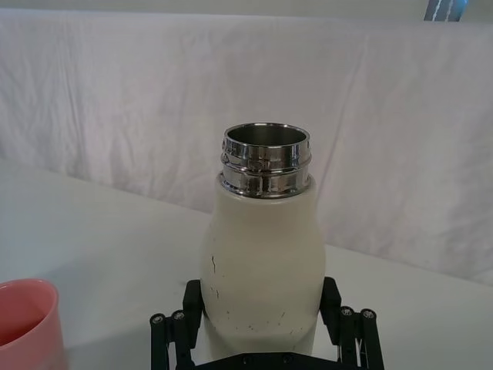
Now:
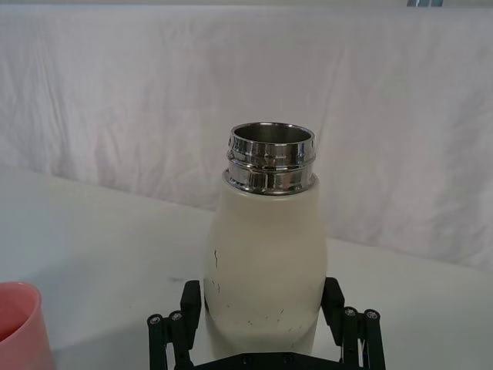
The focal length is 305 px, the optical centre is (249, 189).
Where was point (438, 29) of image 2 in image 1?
[456, 44]
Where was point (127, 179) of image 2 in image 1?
[140, 182]
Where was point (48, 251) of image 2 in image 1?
[62, 250]
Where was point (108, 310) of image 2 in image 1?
[119, 311]
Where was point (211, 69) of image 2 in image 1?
[227, 77]
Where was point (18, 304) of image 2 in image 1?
[35, 302]
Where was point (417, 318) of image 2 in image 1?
[427, 334]
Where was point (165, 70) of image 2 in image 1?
[182, 77]
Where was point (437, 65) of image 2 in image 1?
[454, 80]
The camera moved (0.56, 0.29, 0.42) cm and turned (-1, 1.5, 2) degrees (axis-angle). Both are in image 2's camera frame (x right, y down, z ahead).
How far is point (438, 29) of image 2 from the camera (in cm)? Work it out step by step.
In image 1: (456, 44)
Lens distortion: small
With the camera's turn undone = (456, 44) rotated by (1, -1.5, -2) degrees = (441, 33)
Disparity in y = 33 - 29 = 4 px, too small to triangulate
Estimated depth ~ 36.4 cm
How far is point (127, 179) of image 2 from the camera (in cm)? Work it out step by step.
In image 1: (140, 182)
Lens distortion: small
With the camera's turn undone = (140, 182) rotated by (1, -1.5, -2) degrees = (131, 181)
Disparity in x = 131 - 127 = 4 px, too small to triangulate
Estimated depth ~ 63.1 cm
